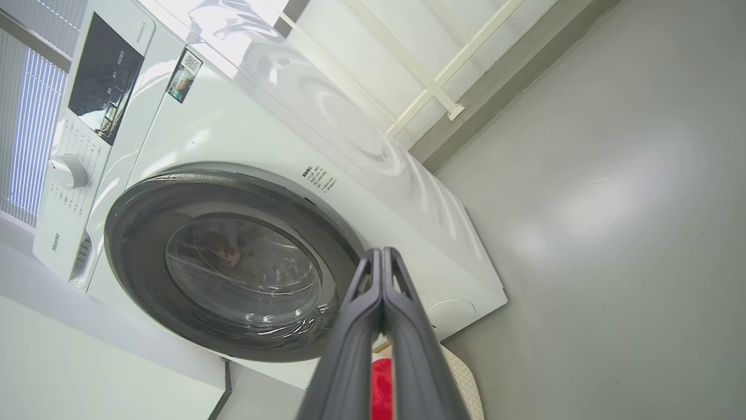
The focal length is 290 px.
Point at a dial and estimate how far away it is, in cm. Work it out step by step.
Pixel: (66, 168)
Edges: (56, 155), (77, 187)
Size in pixels = √((77 - 56)² + (187 - 155)²) = 38 px
Real size ≈ 5.8 cm
Distance from the camera = focal length × real size / size in pixels = 290 × 5.8 / 38 = 44.3 cm
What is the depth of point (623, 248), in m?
0.50
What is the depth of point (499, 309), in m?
0.65
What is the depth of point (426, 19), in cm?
114.5
